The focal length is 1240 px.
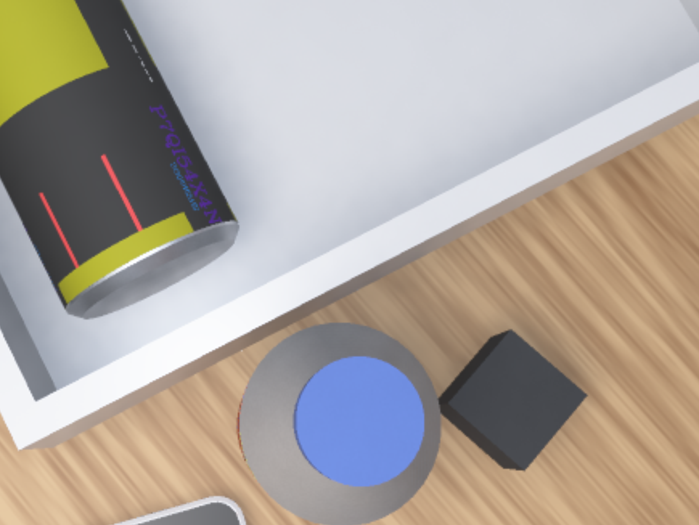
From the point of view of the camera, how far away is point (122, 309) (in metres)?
0.452

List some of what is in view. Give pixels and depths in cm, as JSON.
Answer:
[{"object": "can", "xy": [77, 122], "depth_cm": 39.3}, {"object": "block", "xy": [510, 400], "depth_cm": 43.0}, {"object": "bottle", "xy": [339, 424], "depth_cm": 29.1}]

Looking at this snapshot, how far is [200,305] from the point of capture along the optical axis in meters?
0.455

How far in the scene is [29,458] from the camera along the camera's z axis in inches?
17.48

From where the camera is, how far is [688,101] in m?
0.407

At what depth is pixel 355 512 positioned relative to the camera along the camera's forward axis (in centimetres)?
33.0

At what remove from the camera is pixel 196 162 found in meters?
0.412

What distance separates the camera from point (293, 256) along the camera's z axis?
461mm

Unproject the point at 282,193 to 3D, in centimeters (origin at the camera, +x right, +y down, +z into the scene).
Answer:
(-2.5, -2.6, 46.3)

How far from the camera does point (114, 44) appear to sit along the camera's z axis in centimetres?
40.6
